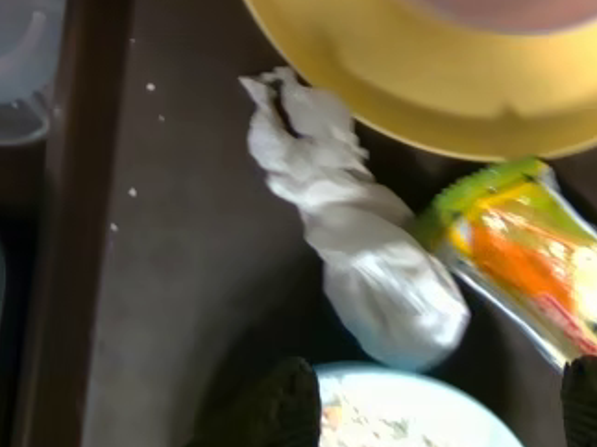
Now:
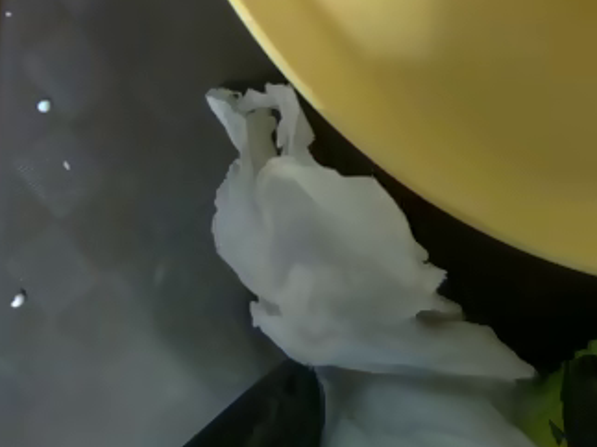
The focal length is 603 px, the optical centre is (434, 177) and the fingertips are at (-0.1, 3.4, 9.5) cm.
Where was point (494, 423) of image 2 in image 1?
[396, 230]
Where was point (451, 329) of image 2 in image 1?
[370, 183]
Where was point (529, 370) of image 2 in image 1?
[410, 211]
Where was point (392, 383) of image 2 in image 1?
[340, 200]
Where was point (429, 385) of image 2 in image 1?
[361, 207]
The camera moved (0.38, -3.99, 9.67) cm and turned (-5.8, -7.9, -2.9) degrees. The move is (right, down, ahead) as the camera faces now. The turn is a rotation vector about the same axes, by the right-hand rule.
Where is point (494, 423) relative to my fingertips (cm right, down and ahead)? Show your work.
Same point in image 1: (396, 230)
Lens distortion: small
Without the rotation = (396, 230) rotated by (5.8, 7.9, 2.9) degrees = (478, 169)
Shift in y = 169 - 423 = -254 px
Pixels from centre = 169 - 177 = -8 px
Depth = (focal length * move down - pixels from centre * move ahead) / shift = (603 * (-3.99) - (-8) * 9.67) / (-254) = (-2405.97 - (-77.36)) / (-254) = -2328.61 / (-254) = 9.2 cm
Right of the camera = (x - centre x) * depth / focal length = (494 - 434) * 9.2 / 603 = 0.9 cm
Down from the camera = (y - centre y) * depth / focal length = (423 - 177) * 9.2 / 603 = 3.8 cm
Offset = (right, down, depth) - fingertips = (0.9, 3.8, 9.2) - (-0.1, 3.4, 9.5) = (1.0, 0.4, -0.3) cm
Between the fingers? yes
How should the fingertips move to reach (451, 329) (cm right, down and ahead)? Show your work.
Same point in image 1: (370, 183)
Lens distortion: small
Without the rotation = (370, 183) rotated by (5.8, 7.9, 2.9) degrees = (455, 121)
Shift in y = 121 - 329 = -208 px
Pixels from centre = 121 - 177 = -56 px
Depth = (focal length * move down - pixels from centre * move ahead) / shift = (603 * (-3.99) - (-56) * 9.67) / (-208) = (-2405.97 - (-541.52)) / (-208) = -1864.45 / (-208) = 9.0 cm
Right of the camera = (x - centre x) * depth / focal length = (451 - 434) * 9.0 / 603 = 0.3 cm
Down from the camera = (y - centre y) * depth / focal length = (329 - 177) * 9.0 / 603 = 2.3 cm
Offset = (right, down, depth) - fingertips = (0.3, 2.3, 9.0) - (-0.1, 3.4, 9.5) = (0.4, -1.1, -0.5) cm
Between the fingers? maybe
